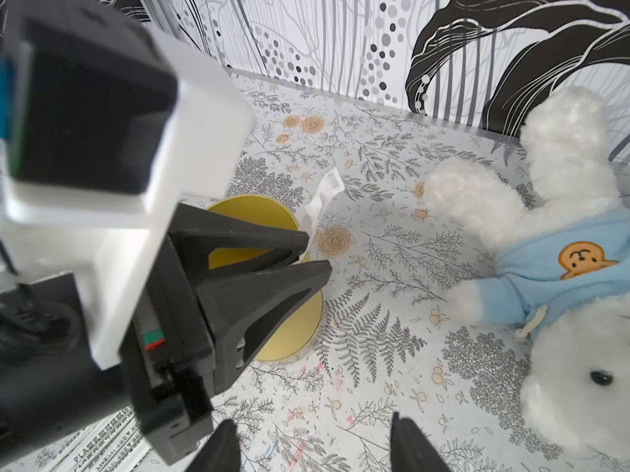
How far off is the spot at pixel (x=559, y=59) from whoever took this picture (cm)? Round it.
39 cm
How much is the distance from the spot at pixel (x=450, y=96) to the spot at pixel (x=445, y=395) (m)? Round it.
0.40 m
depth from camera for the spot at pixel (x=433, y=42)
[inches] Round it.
18 in
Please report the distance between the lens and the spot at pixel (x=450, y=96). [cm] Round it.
50 cm
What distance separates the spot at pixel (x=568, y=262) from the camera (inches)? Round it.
11 in
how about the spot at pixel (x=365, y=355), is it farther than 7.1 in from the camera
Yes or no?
yes
